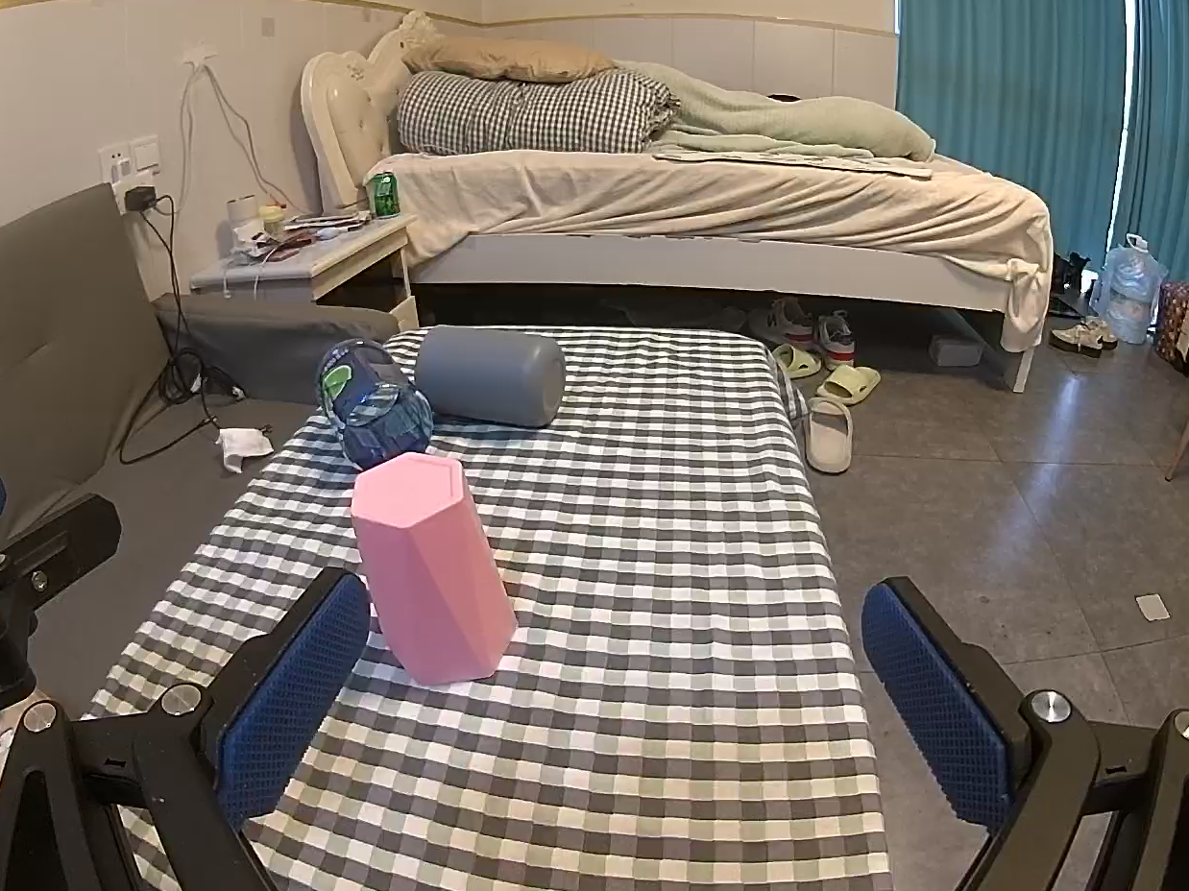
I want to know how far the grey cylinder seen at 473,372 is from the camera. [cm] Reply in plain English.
In camera coordinates, the grey cylinder seen at 473,372 has a depth of 42.7 cm.

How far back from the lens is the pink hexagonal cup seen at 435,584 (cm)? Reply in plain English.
The camera is separated from the pink hexagonal cup seen at 435,584 by 22.5 cm.

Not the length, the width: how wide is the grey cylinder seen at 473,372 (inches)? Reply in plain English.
From the image, the width of the grey cylinder seen at 473,372 is estimated at 2.7 in.

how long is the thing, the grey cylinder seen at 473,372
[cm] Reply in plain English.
Lengthwise, the grey cylinder seen at 473,372 comes in at around 11.3 cm.

